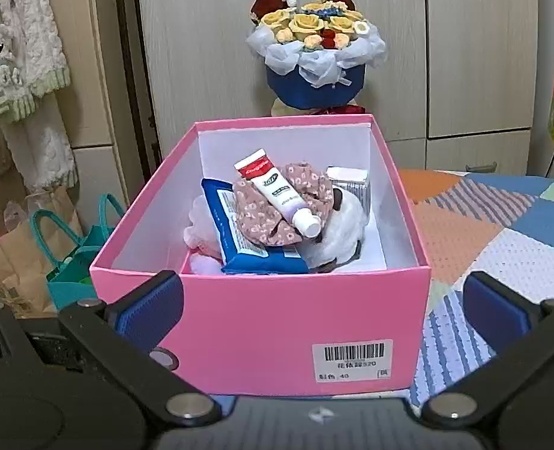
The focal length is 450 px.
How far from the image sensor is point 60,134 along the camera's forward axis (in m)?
1.161

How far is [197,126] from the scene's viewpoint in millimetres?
496

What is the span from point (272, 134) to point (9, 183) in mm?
1115

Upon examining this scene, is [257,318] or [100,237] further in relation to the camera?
[100,237]

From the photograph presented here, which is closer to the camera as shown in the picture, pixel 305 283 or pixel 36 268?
pixel 305 283

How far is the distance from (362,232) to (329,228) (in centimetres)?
5.0

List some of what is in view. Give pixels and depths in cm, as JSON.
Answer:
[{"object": "floral brown scrunchie", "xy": [273, 214], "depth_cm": 38.1}, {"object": "glossy pink cardboard box", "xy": [252, 329], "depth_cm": 26.2}]

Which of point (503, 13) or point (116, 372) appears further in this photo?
point (503, 13)

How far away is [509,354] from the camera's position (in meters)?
0.072

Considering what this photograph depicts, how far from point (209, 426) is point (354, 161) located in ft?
1.504

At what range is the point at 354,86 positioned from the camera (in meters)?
0.843

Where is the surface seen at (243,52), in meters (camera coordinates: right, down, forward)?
(-0.085, -0.407, 1.009)

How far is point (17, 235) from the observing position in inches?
38.30

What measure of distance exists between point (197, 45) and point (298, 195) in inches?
29.66

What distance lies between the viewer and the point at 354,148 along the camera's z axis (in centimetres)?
49.0

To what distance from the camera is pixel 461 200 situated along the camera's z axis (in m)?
0.536

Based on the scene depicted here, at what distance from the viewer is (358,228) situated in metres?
0.412

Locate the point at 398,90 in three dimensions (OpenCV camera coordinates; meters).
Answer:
(0.306, -0.338, 1.073)
